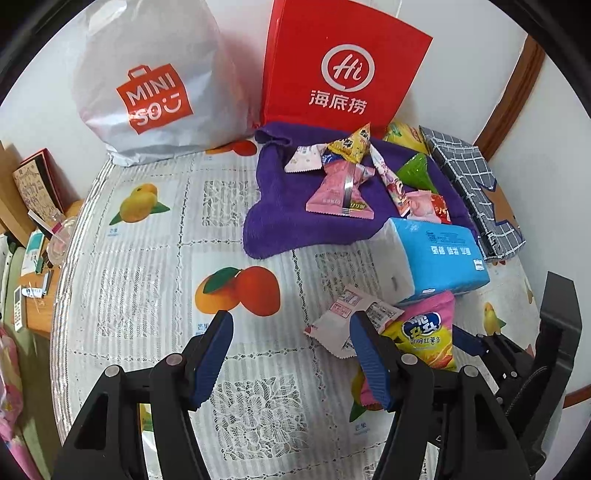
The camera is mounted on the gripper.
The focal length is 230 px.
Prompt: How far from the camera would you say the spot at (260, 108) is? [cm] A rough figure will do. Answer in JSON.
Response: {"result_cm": 32}

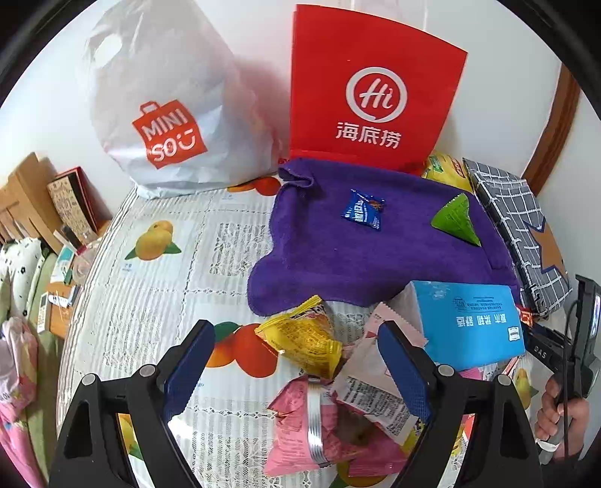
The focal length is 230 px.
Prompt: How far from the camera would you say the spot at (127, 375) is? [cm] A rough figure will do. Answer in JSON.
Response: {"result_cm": 17}

